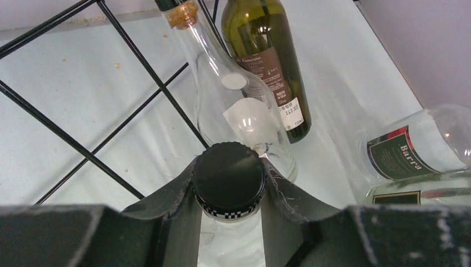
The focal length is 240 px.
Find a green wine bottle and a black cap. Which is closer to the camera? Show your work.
Green wine bottle: pixel (255, 27), depth ≈ 25.0 cm
Black cap: pixel (228, 180), depth ≈ 11.4 cm
Comparison: 11.4 < 25.0
Answer: black cap
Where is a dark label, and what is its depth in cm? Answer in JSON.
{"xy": [396, 161], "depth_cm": 34.4}
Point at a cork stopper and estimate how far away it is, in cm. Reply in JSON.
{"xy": [180, 16], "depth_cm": 18.3}
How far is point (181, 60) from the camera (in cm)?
40.9
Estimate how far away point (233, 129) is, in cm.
24.1
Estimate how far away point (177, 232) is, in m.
0.07
